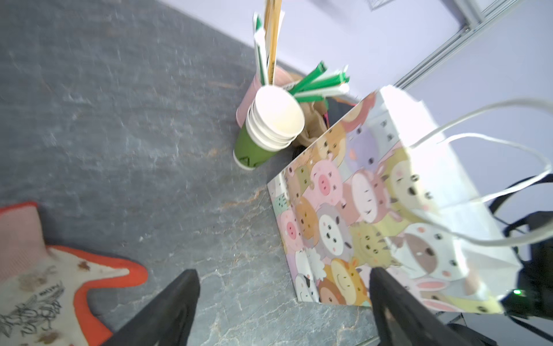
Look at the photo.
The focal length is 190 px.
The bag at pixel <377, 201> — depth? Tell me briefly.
Its depth is about 20.3 centimetres.
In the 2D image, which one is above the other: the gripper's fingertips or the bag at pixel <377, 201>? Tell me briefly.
In the 2D image, the bag at pixel <377, 201> is above the gripper's fingertips.
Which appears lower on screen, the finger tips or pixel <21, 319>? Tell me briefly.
Pixel <21, 319> is lower in the image.
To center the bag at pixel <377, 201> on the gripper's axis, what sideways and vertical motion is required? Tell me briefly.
You'd move 10.3 centimetres to the right and 3.0 centimetres down.
